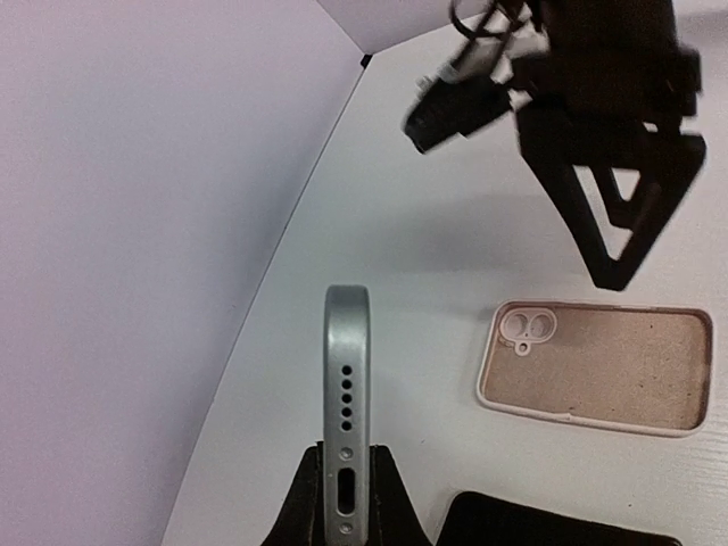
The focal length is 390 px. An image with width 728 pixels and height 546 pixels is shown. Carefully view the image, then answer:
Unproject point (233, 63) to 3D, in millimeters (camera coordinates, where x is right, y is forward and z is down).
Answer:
(-172, 487, -292)

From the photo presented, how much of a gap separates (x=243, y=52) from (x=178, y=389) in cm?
47.7

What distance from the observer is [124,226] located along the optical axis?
0.394m

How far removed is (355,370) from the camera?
0.075 m

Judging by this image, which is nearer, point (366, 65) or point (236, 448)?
point (236, 448)

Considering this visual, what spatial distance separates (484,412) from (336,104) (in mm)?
556

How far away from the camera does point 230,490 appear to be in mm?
347

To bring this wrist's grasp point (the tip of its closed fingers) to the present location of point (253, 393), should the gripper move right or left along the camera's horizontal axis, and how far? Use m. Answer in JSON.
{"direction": "left", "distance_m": 0.110}

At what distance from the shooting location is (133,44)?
1.251 feet

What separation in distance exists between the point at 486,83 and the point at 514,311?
0.158 m

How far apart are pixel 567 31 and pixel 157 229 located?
1.465ft

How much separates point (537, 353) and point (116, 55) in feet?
1.767

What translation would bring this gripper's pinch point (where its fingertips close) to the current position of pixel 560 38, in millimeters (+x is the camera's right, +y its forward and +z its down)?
(70, 9, -130)

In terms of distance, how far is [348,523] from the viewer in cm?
6.7

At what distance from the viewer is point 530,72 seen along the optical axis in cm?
10.7

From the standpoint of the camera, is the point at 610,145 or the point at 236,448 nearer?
the point at 610,145

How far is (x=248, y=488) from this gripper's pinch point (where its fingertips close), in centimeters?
31.2

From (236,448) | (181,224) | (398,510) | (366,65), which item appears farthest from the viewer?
(366,65)

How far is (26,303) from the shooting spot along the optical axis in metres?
0.312

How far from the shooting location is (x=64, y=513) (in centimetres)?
31.2

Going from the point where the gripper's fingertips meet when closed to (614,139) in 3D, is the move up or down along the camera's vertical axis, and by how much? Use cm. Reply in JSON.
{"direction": "up", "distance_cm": 9.5}

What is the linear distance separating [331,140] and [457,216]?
305 mm

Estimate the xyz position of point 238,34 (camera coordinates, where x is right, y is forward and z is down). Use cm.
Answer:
(-17.0, 48.7, -34.4)

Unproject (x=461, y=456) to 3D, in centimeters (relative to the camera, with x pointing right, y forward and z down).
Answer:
(7.2, 22.9, 12.6)

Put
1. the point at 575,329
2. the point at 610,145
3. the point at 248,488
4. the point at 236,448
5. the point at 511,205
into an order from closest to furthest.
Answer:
the point at 610,145 → the point at 575,329 → the point at 511,205 → the point at 248,488 → the point at 236,448

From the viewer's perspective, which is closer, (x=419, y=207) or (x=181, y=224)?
(x=419, y=207)

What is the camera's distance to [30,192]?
12.29 inches
